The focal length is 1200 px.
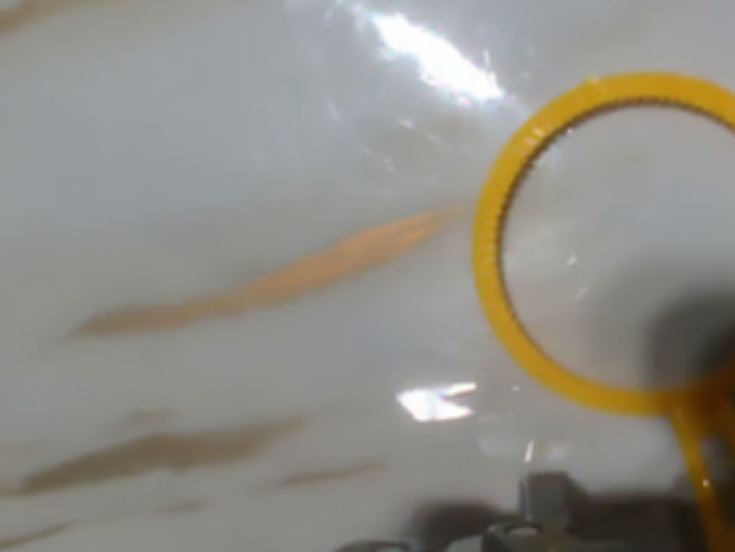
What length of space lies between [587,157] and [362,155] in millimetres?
40

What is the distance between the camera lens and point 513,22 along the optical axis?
209 mm

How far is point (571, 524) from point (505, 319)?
38 millimetres

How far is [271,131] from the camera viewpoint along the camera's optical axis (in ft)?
0.71

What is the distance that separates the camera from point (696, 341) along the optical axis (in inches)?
8.14

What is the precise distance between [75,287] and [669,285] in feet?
0.35

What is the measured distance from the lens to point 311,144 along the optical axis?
215mm

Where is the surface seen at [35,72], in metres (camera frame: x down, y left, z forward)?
(-0.036, 0.059, 0.222)

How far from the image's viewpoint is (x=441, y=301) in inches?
8.38

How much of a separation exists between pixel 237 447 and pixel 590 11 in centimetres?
10.0

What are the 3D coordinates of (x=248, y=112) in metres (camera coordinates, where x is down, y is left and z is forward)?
(-0.029, 0.021, 0.216)

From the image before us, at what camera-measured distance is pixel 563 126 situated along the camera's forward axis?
0.683ft

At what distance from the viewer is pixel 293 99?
21.5 cm

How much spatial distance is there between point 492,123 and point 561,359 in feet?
0.14

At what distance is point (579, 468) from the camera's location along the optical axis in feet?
0.69

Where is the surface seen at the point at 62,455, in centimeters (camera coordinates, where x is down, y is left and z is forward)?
(3.2, 5.4, 22.4)

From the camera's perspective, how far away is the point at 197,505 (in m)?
0.22

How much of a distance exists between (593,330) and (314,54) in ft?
0.23
